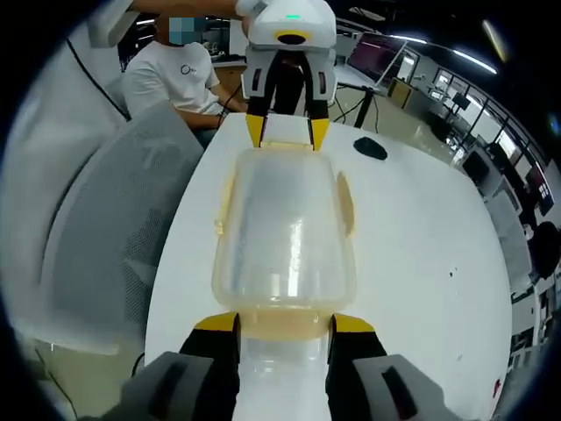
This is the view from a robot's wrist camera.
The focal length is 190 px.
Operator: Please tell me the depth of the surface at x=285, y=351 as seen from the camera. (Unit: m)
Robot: 0.20 m.
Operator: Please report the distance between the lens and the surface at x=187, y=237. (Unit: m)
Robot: 0.28 m.
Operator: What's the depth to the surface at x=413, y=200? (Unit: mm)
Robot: 379 mm.
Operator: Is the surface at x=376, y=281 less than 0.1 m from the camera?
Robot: No.
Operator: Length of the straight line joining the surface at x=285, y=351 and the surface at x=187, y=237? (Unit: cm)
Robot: 23 cm.
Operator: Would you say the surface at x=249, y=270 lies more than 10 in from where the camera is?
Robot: No.
